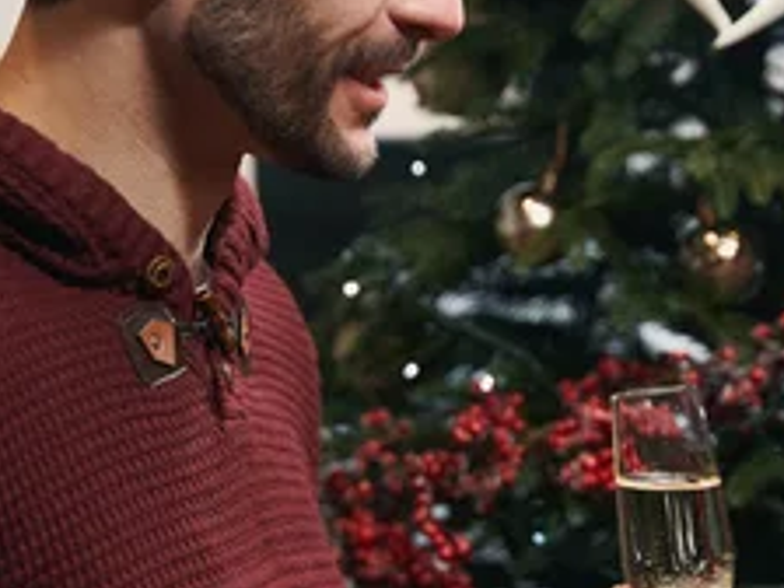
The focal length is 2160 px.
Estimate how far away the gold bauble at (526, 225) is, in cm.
298.4
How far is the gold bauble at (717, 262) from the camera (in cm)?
293.8
